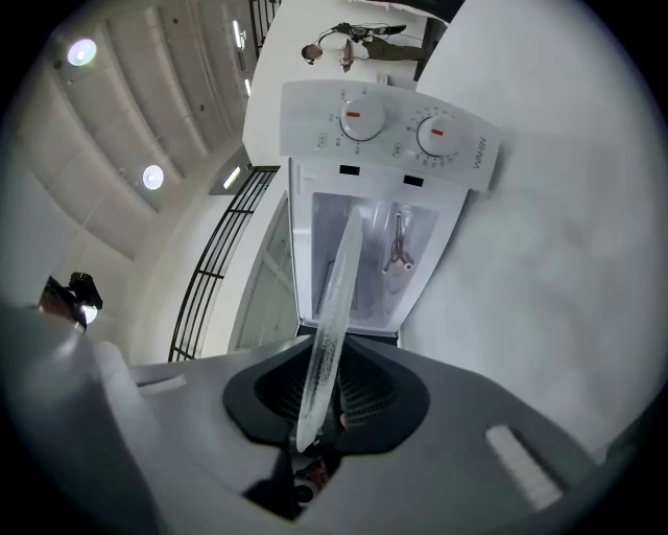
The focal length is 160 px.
**Question:** How far does the camera sit from the microwave seen at (381, 137)?
**Answer:** 11.9 cm.

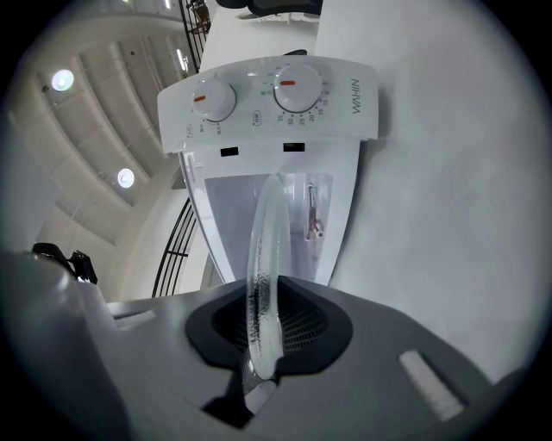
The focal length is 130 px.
**Question:** How far does the camera sit from the spot at (222, 263)?
**Answer:** 24.0 cm.

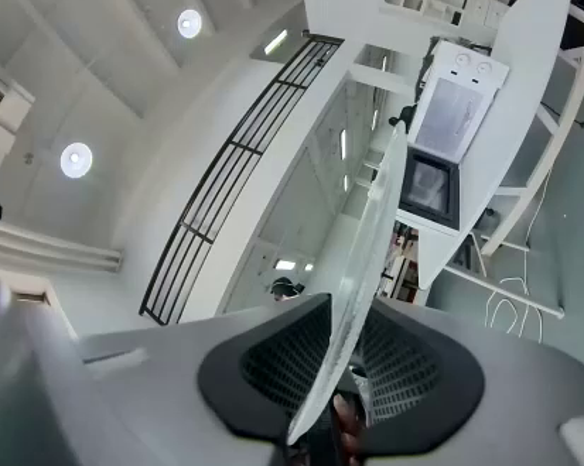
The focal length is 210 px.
**Question:** How far does the camera sit from the spot at (461, 346)?
**Answer:** 5.6 cm.

